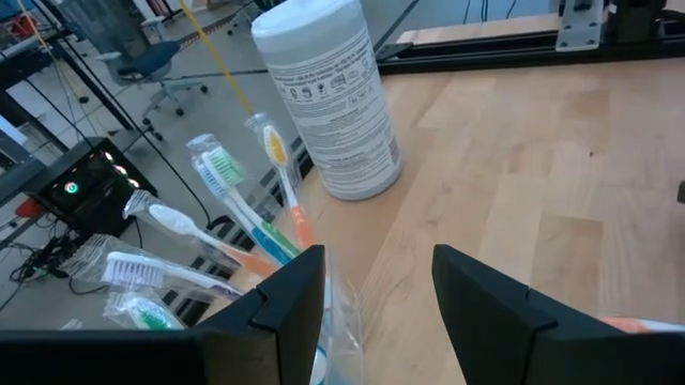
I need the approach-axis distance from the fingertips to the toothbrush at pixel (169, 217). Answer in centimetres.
~12.0 cm
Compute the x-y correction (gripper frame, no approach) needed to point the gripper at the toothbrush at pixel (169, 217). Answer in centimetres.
13.1 cm to the left, 4.0 cm down
